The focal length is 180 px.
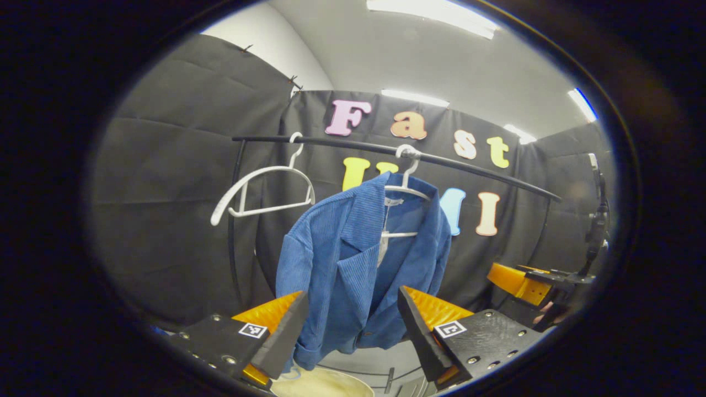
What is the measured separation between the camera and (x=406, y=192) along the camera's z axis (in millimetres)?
340

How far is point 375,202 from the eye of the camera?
0.856ft

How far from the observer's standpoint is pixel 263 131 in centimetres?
96.3

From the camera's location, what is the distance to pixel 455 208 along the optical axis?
37.48 inches

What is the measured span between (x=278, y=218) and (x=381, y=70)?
2.565m

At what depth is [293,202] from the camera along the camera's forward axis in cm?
104.3

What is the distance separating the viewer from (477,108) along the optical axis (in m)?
1.974

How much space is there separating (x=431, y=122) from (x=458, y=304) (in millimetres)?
1514

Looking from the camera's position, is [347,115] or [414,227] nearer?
[414,227]

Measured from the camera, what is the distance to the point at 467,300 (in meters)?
0.899

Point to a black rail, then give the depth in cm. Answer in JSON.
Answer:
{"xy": [331, 142], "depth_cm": 37.1}

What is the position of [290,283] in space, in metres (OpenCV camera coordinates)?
(-0.087, 0.132, 0.213)

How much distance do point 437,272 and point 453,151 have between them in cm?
94.6

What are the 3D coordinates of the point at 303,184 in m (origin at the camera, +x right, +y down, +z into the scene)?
(-0.306, -0.116, 1.058)

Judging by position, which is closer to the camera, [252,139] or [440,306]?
[440,306]

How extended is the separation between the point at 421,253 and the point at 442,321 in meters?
0.280

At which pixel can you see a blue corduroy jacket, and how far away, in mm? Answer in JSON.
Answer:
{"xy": [353, 265], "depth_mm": 253}

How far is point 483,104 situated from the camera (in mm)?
1775

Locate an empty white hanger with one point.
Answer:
(260, 193)
